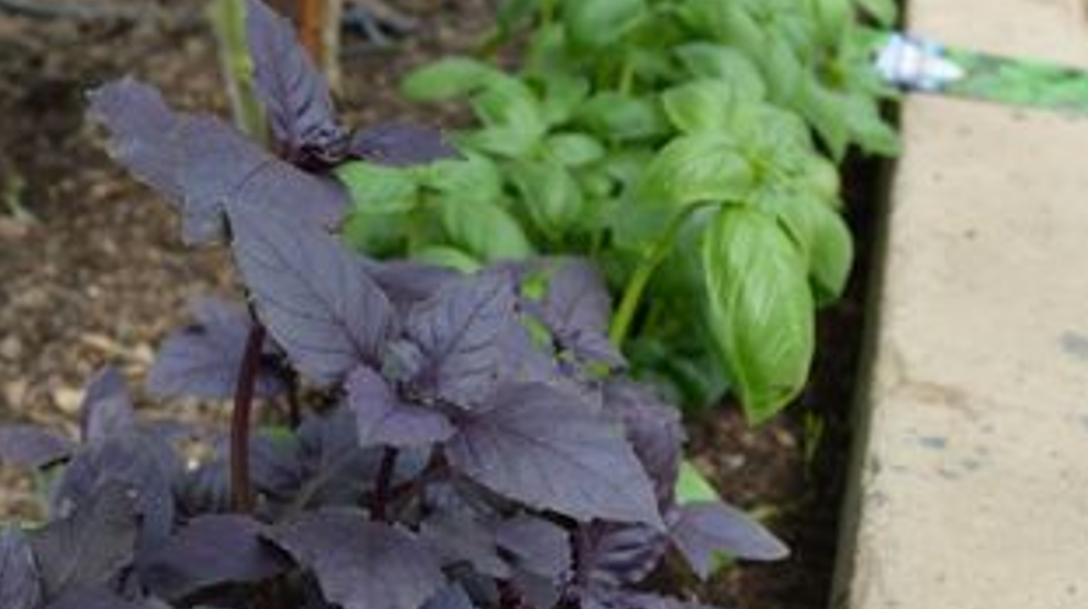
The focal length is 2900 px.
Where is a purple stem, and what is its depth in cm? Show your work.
Pixel: (243, 421)
Endpoints: (236, 509), (253, 316)
Apparent span = sqrt((253 - 236)^2 + (509 - 316)^2) = 194 px
Real span ≈ 6.9 cm
Distance from the camera = focal length * real span / apparent span = 2900 * 6.9 / 194 = 103.1 cm
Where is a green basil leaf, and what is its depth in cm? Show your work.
Pixel: (757, 306)
Endpoints: (739, 208), (774, 411)
Apparent span = sqrt((774 - 739)^2 + (411 - 208)^2) = 206 px
Real span ≈ 8.4 cm
Distance from the camera = focal length * real span / apparent span = 2900 * 8.4 / 206 = 118.3 cm
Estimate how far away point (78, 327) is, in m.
1.47
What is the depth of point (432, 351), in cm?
94.7
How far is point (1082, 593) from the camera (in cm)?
115.2
